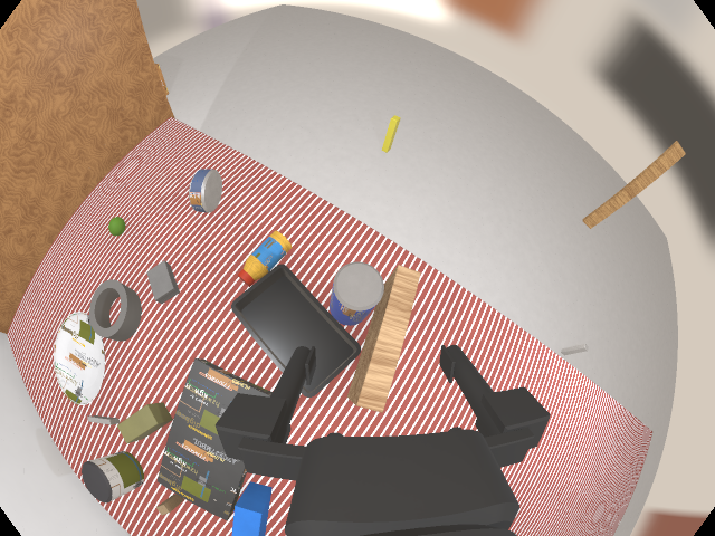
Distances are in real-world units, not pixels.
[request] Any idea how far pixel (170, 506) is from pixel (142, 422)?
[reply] 6 inches
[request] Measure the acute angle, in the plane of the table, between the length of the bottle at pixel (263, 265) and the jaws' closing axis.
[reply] 54 deg
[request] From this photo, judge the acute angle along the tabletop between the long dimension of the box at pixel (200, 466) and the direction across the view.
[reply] 71 deg
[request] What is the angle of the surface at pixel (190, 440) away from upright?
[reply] 90 deg
